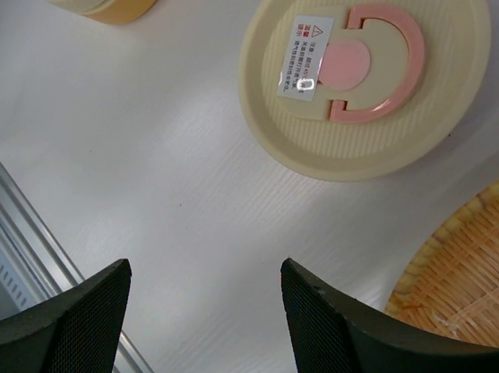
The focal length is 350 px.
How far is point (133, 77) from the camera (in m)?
0.312
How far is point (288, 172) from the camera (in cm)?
26.0
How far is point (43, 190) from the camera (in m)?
0.398
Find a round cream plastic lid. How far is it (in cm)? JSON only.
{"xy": [322, 148], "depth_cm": 18.5}
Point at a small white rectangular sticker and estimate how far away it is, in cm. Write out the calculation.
Location: (311, 30)
Edge pixels: (294, 97), (315, 16)
Span in pixels = √((315 − 294)² + (97 − 16)²) = 84 px
Physical span ≈ 4.0 cm
Depth = focal length × physical span ÷ span in pixels = 350 × 4.0 ÷ 84 = 16.7 cm
